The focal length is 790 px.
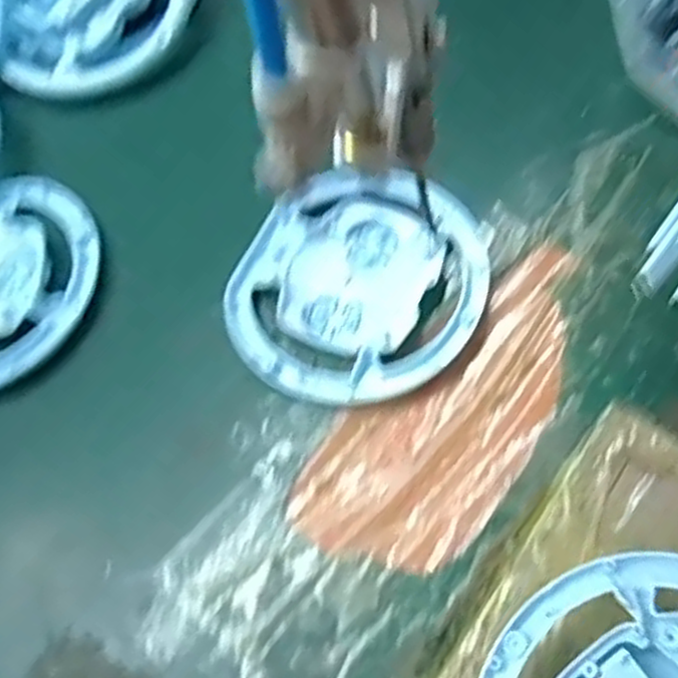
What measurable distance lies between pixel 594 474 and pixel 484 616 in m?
0.06

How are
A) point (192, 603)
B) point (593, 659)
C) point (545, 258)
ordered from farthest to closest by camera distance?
1. point (545, 258)
2. point (192, 603)
3. point (593, 659)

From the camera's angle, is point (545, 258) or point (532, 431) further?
point (545, 258)

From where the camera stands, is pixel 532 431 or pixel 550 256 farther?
pixel 550 256

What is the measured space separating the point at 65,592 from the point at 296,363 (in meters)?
0.12

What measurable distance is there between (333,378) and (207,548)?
0.253ft

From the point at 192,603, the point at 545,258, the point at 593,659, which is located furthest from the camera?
the point at 545,258

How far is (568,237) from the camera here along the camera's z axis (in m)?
0.33

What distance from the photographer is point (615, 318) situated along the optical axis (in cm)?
30.8

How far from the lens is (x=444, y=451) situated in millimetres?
299

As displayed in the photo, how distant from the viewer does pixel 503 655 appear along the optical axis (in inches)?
8.77

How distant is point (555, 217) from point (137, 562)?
21.8cm

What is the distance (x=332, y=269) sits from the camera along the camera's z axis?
0.34 m

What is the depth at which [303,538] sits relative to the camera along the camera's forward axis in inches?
11.60

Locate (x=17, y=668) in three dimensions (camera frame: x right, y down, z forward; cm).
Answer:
(-10.8, 11.4, 29.5)

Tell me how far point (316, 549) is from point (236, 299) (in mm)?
109

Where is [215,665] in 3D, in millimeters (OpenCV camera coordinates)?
(-41, 112, 281)

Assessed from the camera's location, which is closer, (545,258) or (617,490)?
(617,490)

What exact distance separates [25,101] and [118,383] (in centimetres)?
15.0

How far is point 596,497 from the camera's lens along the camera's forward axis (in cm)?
25.6

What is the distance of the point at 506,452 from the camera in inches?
11.50

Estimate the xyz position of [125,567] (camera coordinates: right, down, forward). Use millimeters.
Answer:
(-75, 84, 307)

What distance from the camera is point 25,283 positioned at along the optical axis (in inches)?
14.04
